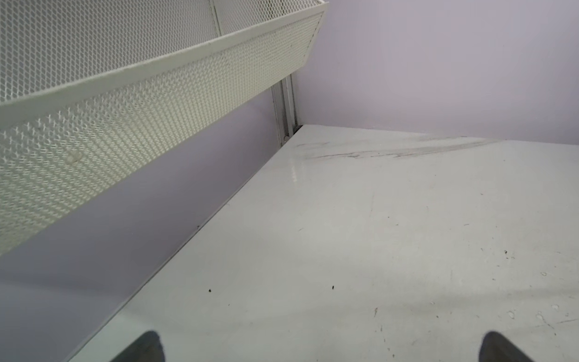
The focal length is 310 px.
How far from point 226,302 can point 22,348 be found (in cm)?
14.7

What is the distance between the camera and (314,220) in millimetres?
338

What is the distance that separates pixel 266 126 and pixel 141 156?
1.114ft

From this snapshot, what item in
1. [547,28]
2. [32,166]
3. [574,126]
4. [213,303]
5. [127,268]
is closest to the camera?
[32,166]

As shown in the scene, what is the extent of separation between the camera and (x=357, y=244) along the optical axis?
0.980 feet

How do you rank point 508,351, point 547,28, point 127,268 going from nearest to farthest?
point 508,351, point 127,268, point 547,28

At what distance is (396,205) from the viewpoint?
13.20 inches

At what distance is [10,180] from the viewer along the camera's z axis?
12.1 cm

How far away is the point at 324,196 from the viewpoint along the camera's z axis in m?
0.37

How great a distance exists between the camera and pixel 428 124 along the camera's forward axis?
18.72 inches

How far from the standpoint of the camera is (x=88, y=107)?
131 millimetres

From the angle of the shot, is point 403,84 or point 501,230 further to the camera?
point 403,84

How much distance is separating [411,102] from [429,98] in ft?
0.09

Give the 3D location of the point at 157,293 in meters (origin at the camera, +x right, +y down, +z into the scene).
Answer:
(-0.114, 0.092, 0.294)

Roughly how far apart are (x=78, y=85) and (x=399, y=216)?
11.17 inches

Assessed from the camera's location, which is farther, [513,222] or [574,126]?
[574,126]

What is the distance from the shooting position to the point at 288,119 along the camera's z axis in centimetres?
56.1

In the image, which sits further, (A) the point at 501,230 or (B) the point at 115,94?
(A) the point at 501,230

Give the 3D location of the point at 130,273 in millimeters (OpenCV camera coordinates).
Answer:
(-151, 83, 326)

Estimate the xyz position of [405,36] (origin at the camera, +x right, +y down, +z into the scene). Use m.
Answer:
(0.168, -0.195, 0.430)

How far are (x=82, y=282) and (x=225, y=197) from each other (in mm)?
176

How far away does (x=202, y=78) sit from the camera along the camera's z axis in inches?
7.20

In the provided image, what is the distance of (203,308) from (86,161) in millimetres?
165
